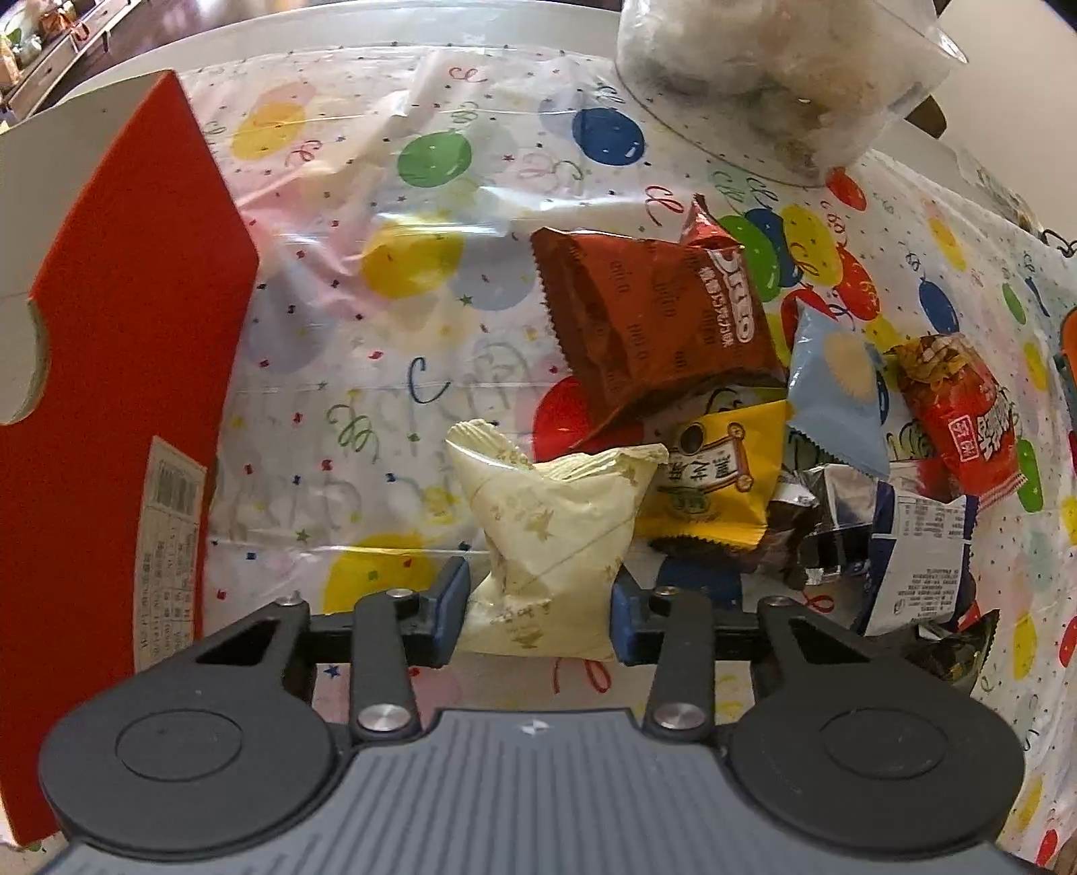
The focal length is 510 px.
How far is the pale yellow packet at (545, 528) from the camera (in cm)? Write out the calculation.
Real size ≈ 5.3 cm
Edge pixels: (528, 655), (555, 460)
Apparent size = √((555 - 528)² + (655 - 460)²) = 197 px
Distance = focal length × real size / apparent size = 510 × 5.3 / 197 = 13.7 cm
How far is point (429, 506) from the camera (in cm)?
17.2
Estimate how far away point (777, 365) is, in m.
0.180
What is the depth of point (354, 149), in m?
0.215
